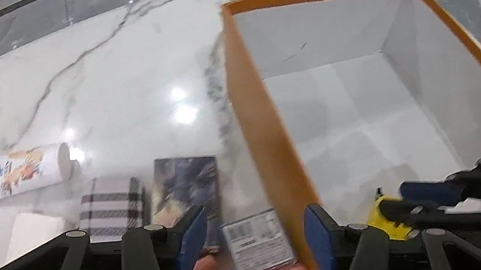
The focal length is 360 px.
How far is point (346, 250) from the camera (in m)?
0.10
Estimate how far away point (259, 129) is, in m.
0.28
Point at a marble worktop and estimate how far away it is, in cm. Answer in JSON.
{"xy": [72, 77], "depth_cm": 39.5}
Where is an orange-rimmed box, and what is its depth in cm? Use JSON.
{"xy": [277, 139], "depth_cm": 23.8}
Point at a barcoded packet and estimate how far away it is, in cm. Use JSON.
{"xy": [258, 241], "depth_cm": 24.8}
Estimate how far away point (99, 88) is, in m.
0.39
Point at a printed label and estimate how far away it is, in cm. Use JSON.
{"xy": [29, 175], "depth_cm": 29.4}
